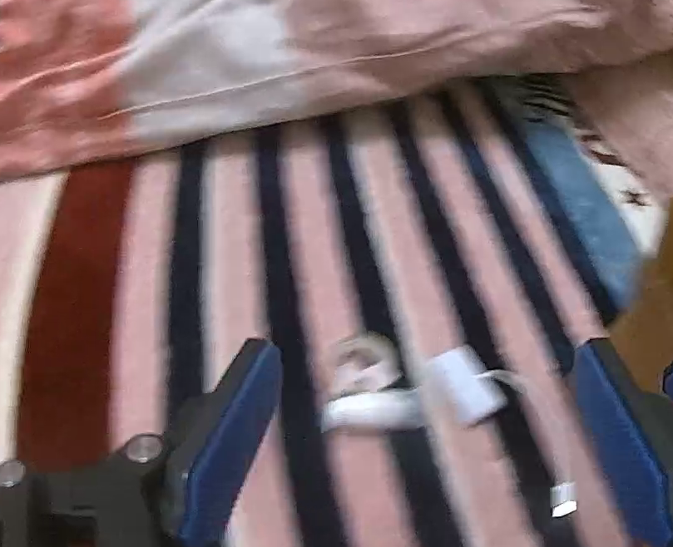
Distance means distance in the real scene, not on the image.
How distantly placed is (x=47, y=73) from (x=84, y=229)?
138 mm

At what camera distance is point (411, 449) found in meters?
0.305

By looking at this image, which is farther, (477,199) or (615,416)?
(477,199)

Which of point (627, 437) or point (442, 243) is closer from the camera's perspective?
point (627, 437)

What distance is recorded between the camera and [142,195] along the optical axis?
40.0 centimetres

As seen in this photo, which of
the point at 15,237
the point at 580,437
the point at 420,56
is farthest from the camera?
the point at 420,56

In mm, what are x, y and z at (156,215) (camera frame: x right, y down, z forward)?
(-145, -42, 391)

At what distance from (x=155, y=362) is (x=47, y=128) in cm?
23.2

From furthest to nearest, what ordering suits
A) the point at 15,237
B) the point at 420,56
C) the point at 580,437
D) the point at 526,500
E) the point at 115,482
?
the point at 420,56, the point at 15,237, the point at 580,437, the point at 526,500, the point at 115,482

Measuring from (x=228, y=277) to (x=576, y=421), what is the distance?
268 mm

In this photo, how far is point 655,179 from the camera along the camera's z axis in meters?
0.478

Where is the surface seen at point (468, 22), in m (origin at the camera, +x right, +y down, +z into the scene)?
(0.118, -0.233, 0.422)

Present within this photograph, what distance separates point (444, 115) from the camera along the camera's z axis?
0.530m

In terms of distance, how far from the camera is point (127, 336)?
0.323 metres

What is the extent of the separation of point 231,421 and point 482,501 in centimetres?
24.4

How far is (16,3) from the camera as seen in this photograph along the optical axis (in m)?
0.337

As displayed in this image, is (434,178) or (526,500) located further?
(434,178)

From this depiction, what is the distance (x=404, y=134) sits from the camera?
0.499 metres

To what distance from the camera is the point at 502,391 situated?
13.13 inches

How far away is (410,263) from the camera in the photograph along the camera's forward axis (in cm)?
39.7

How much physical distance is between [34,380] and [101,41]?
277mm

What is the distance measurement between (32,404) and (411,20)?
433mm

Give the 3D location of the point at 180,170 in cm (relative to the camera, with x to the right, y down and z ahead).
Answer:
(-13.8, -8.5, 42.6)
